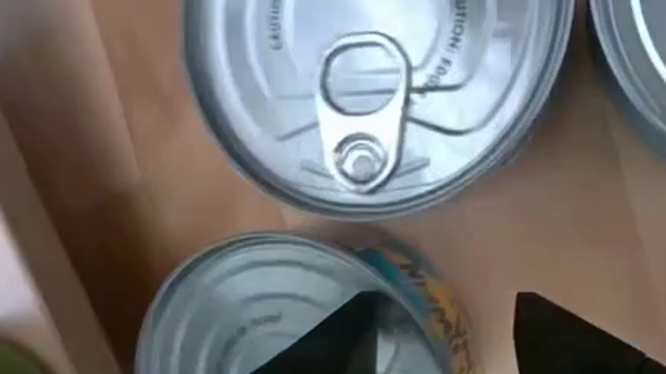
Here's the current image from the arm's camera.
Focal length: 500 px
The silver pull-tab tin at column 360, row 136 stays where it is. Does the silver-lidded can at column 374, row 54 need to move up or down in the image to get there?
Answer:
down
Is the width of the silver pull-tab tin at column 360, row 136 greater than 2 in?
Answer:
no
